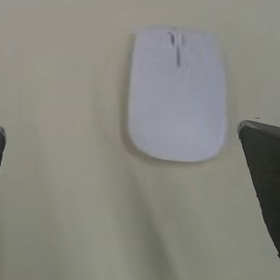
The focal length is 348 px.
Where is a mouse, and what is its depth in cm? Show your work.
Pixel: (176, 94)
Opposite edges: (128, 95), (226, 95)
Apparent size = 226 − 128 = 98 px
Real size ≈ 5.6 cm
Depth = focal length × real size / apparent size = 348 × 5.6 / 98 = 19.9 cm
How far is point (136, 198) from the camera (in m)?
0.167
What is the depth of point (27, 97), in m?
0.214
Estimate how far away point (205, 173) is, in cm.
17.4
